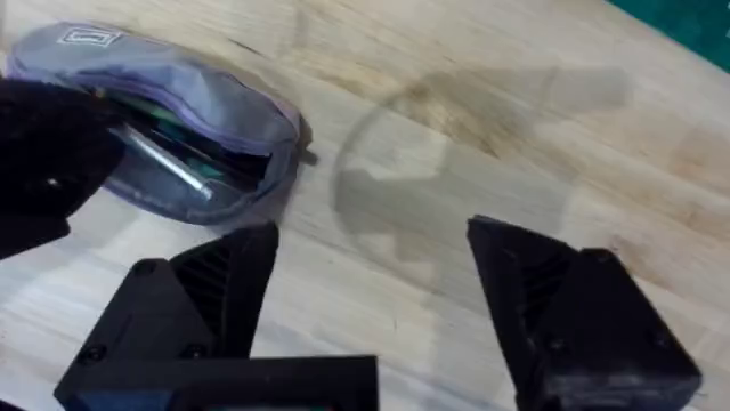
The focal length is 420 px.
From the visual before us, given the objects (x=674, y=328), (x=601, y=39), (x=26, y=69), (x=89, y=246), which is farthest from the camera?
(x=89, y=246)

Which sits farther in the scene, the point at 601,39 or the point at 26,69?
the point at 601,39

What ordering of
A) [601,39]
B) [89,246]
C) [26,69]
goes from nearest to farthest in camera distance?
[26,69]
[601,39]
[89,246]

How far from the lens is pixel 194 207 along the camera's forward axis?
0.306 m

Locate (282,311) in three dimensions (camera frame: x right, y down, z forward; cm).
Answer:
(-8.5, 10.8, 40.3)

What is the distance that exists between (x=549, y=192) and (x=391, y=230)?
0.456 feet

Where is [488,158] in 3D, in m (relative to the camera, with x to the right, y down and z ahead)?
(0.101, -0.035, 0.355)

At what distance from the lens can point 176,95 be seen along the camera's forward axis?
28.3cm

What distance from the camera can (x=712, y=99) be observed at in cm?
33.1

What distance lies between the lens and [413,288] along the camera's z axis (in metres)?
0.386

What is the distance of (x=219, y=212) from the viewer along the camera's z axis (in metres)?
0.309

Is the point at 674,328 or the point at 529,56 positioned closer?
the point at 529,56

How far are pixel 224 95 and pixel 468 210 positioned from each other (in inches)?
8.59

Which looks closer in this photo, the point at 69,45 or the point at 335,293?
the point at 69,45

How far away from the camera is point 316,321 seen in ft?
1.319

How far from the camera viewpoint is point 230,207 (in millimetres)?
312

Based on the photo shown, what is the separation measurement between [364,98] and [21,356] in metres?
0.451

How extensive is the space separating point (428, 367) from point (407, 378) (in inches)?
0.93

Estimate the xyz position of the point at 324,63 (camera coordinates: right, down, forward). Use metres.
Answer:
(-0.038, -0.114, 0.351)

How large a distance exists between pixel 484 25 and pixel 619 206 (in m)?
0.190

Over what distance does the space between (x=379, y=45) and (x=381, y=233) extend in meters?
0.162

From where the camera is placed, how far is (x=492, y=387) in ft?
1.313

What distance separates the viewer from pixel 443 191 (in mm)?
364
